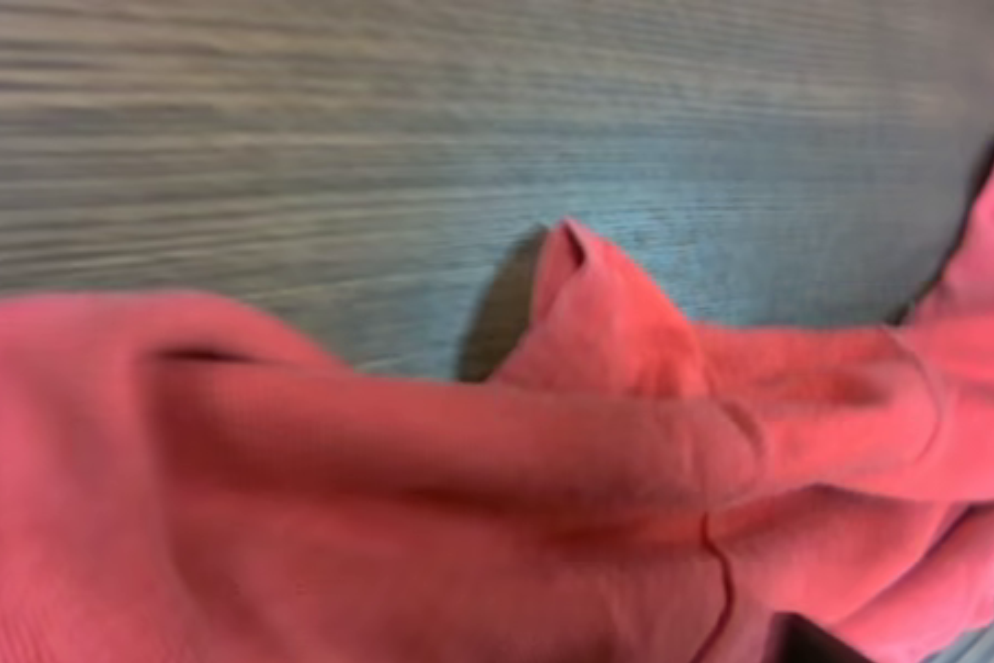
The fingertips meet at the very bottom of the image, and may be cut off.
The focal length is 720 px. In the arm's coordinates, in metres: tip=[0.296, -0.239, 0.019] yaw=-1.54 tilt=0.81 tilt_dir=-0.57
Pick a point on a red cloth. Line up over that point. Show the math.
Red cloth: pixel (281, 571)
Going straight down, the gripper lands at: (415, 628)
Offset right in the picture ≈ -0.022 m
Offset up in the picture ≈ 0.010 m
Picture right, in the arm's axes = (cos(yaw), sin(yaw)) = (cos(-1.54), sin(-1.54)) = (0.031, -1.000)
Picture up, in the arm's axes = (-sin(yaw), cos(yaw)) = (1.000, 0.031)
Move = offset right · picture right + offset up · picture up = -0.022 · (0.031, -1.000) + 0.010 · (1.000, 0.031) = (0.009, 0.022) m
New position = tip + move = (0.296, -0.239) + (0.009, 0.022) = (0.305, -0.217) m
Length of the move = √(0.009² + 0.022²) = 0.024 m
Already lined up (within 0.02 m)? 0.024 ≥ 0.02, so no
